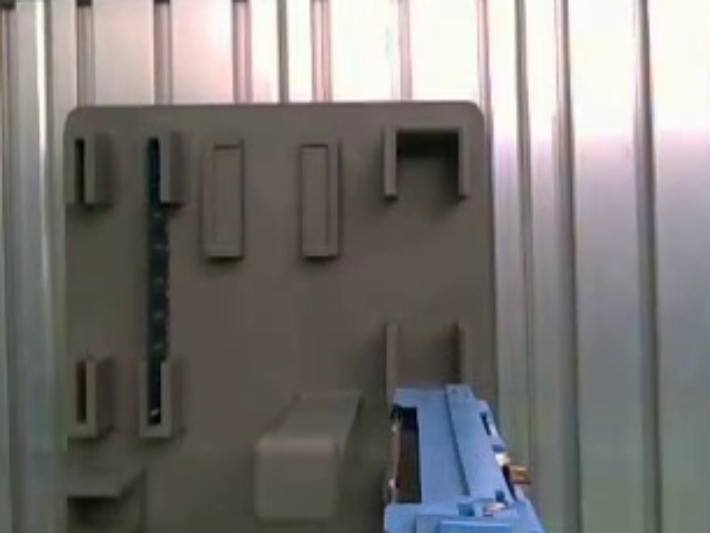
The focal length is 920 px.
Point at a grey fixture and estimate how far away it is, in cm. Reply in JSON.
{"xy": [275, 324], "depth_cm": 44.8}
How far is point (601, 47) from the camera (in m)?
0.46
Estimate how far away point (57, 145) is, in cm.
45.9
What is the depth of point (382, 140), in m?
0.45
